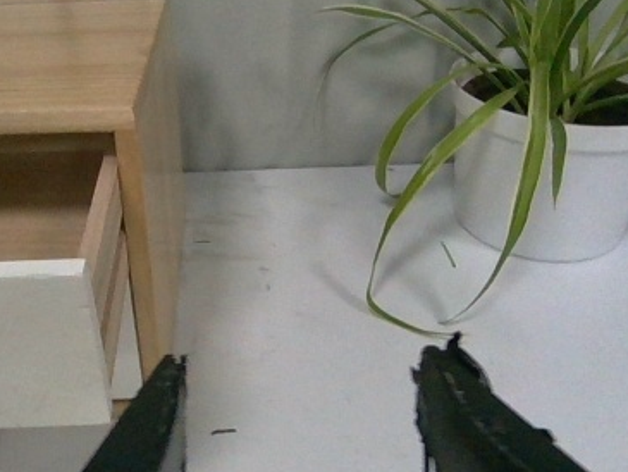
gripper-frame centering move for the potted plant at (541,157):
Right: 214 mm, then down: 133 mm.
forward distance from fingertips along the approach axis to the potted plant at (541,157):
346 mm.
